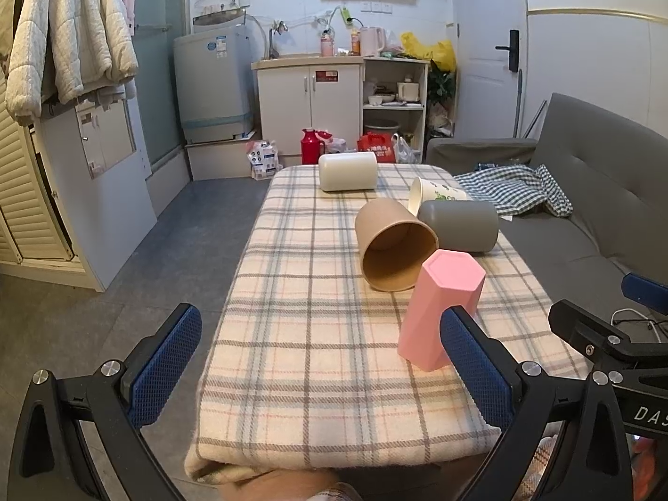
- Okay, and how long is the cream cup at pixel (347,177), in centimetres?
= 10.7
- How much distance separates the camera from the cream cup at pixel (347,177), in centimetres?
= 51.4
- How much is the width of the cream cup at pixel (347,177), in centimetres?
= 7.0
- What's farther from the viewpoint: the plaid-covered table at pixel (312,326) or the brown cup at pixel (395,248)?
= brown cup
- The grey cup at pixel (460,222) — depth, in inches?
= 13.2
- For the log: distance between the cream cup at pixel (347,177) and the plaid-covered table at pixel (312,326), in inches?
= 12.0
